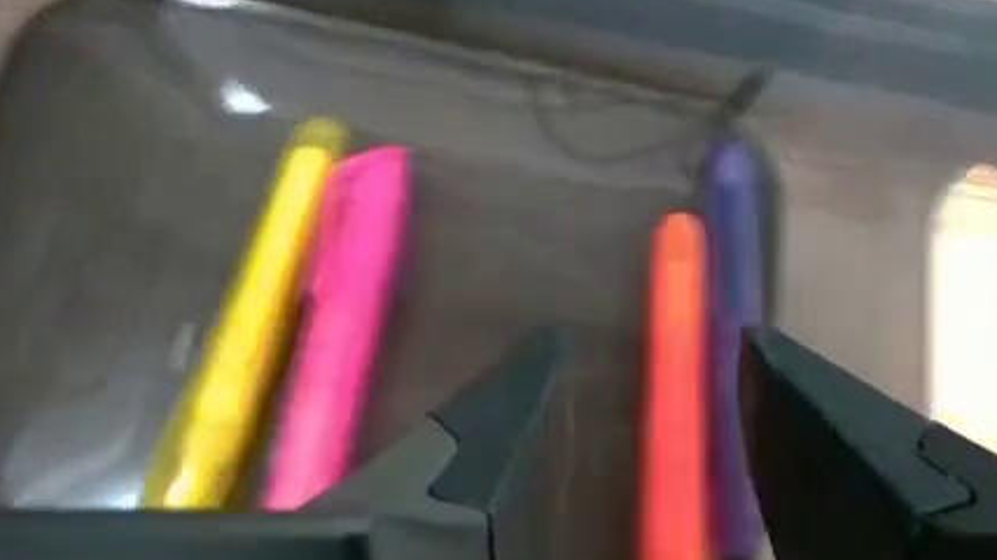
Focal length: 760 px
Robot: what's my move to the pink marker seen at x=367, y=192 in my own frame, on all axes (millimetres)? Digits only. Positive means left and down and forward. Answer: (59, -8, 56)
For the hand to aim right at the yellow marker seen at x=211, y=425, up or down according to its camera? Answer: down
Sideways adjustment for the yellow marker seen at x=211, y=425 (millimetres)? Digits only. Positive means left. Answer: 82
